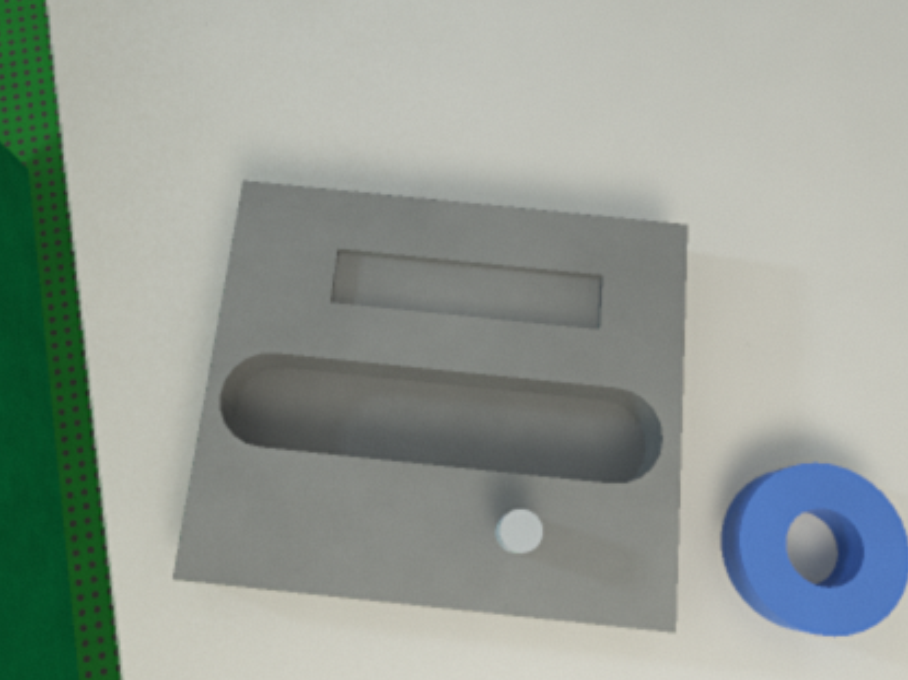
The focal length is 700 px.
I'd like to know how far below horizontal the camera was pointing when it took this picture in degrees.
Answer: 72
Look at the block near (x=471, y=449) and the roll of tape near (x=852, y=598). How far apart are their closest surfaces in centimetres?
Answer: 2.7
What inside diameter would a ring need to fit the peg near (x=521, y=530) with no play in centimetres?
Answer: 1.6
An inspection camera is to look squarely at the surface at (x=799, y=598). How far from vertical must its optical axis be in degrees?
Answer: 0
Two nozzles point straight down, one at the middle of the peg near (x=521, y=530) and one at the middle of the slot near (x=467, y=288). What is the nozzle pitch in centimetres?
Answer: 10.6
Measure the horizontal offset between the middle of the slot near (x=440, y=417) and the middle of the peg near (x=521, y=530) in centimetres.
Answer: 5.6
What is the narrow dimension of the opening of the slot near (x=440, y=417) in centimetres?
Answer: 4.1
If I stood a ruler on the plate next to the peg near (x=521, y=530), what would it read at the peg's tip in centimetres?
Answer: 1.7
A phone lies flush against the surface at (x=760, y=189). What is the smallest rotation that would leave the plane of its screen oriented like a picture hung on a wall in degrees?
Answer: 90
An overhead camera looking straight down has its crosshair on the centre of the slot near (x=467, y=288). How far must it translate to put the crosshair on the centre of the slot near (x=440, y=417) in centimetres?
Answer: 5.8
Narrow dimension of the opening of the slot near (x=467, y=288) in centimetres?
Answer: 2.5
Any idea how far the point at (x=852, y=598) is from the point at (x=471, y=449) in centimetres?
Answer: 16.6
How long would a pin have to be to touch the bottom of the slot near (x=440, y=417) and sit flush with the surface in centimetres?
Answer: 2.4
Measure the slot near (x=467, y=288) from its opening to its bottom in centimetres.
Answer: 0.5
